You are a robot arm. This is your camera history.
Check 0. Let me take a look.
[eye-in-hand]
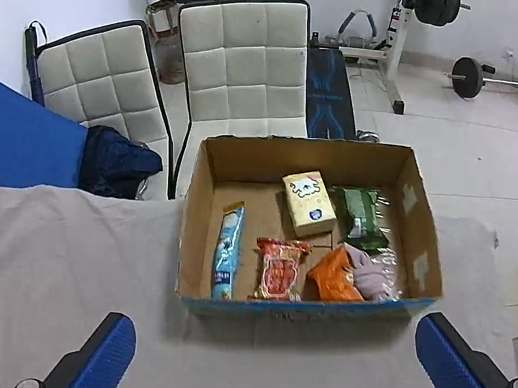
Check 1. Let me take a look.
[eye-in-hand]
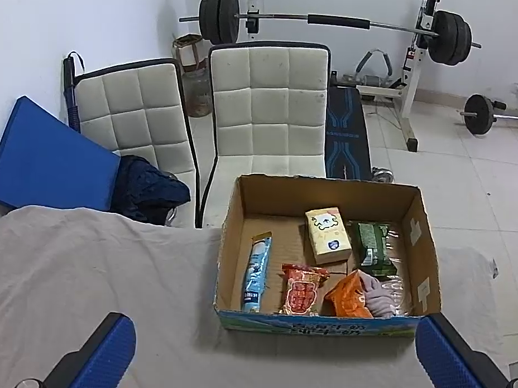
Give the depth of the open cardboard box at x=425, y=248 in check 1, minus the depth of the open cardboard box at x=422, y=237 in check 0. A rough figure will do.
0.07 metres
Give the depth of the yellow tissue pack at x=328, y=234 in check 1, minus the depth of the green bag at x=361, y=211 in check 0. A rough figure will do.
0.08 metres
